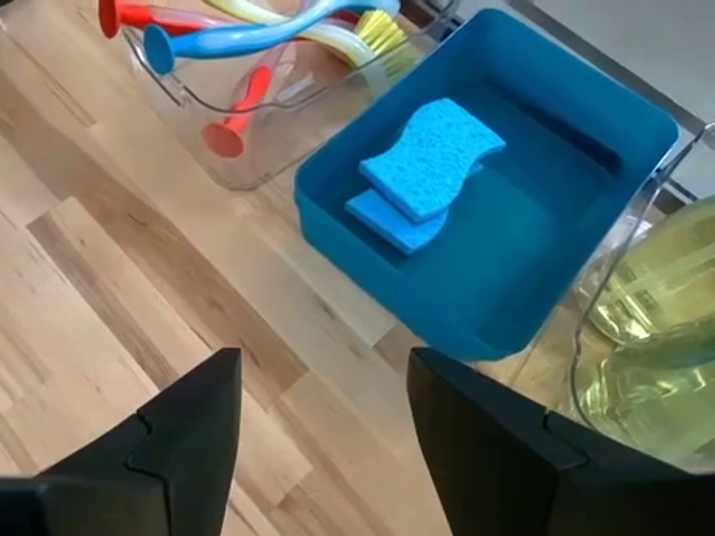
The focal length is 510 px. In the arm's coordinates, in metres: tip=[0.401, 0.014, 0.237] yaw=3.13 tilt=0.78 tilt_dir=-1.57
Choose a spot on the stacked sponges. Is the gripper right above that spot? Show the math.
Stacked sponges: pixel (428, 168)
Where the gripper would land: (304, 457)
Gap right in the picture ≈ 0.095 m
Gap up in the picture ≈ 0.206 m
Picture right, in the arm's axes = (cos(yaw), sin(yaw)) = (cos(3.13), sin(3.13)) = (-1.000, 0.012)
Picture up, in the arm's axes = (-sin(yaw), cos(yaw)) = (-0.012, -1.000)
Move = gap right × picture right + gap up × picture up = 0.095 × (-1.000, 0.012) + 0.206 × (-0.012, -1.000) = (-0.097, -0.205) m
Target = tip + move = (0.401, 0.014) + (-0.097, -0.205) = (0.304, -0.191) m
Distance to move = √((-0.097)² + (-0.205)²) = 0.227 m
Lined up (within 0.02 m)? 0.227 ≥ 0.02, so no
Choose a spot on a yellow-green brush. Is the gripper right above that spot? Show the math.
Yellow-green brush: pixel (341, 39)
Where the gripper would land: (304, 457)
Gap right in the picture ≈ 0.030 m
Gap up in the picture ≈ 0.312 m
Picture right, in the arm's axes = (cos(yaw), sin(yaw)) = (cos(3.13), sin(3.13)) = (-1.000, 0.012)
Picture up, in the arm's axes = (-sin(yaw), cos(yaw)) = (-0.012, -1.000)
Move = gap right × picture right + gap up × picture up = 0.030 × (-1.000, 0.012) + 0.312 × (-0.012, -1.000) = (-0.034, -0.312) m
Target = tip + move = (0.401, 0.014) + (-0.034, -0.312) = (0.367, -0.298) m
Distance to move = √((-0.034)² + (-0.312)²) = 0.314 m
Lined up (within 0.02 m)? 0.314 ≥ 0.02, so no
